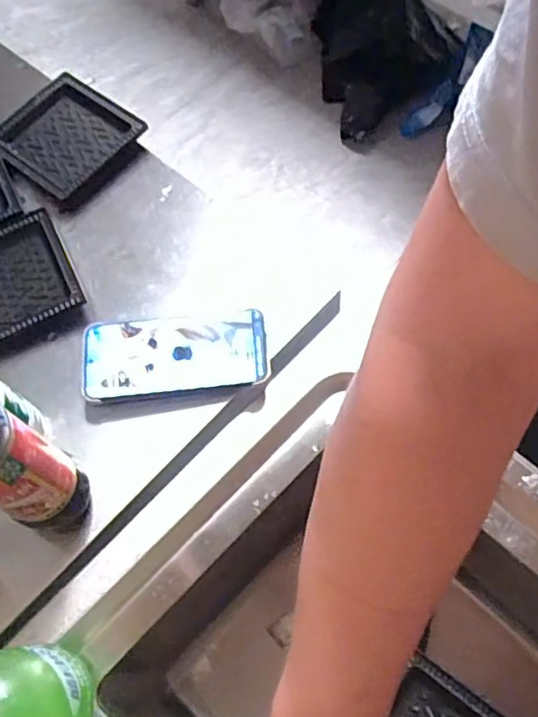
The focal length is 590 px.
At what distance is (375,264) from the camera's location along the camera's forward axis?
1.760 meters

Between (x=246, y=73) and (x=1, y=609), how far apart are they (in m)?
2.045

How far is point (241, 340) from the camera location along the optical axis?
0.556 metres

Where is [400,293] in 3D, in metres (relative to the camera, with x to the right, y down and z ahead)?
(0.055, -0.025, 0.247)

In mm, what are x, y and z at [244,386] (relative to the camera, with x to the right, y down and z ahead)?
(-21, 28, 539)

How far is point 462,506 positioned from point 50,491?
0.314 m

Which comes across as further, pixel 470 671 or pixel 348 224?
pixel 348 224

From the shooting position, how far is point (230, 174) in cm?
200.8

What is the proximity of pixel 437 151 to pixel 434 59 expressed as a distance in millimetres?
332

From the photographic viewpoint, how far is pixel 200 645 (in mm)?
639

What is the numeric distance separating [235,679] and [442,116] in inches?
68.19

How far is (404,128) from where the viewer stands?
1.910 m

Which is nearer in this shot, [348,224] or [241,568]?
[241,568]

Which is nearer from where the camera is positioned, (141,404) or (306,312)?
(141,404)

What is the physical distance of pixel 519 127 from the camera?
0.661 feet

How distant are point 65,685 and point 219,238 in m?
1.579

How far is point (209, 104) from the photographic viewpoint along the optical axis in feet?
7.146

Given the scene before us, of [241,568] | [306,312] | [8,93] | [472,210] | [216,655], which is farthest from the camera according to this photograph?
[306,312]

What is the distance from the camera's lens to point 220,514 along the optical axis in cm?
51.2

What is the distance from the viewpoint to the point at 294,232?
1.852 meters

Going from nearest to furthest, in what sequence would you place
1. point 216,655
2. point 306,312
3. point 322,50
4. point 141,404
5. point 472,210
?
point 472,210, point 141,404, point 216,655, point 306,312, point 322,50

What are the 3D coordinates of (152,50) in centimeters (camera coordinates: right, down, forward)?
(-40.8, -107.8, 236.2)

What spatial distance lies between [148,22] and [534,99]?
2.577m
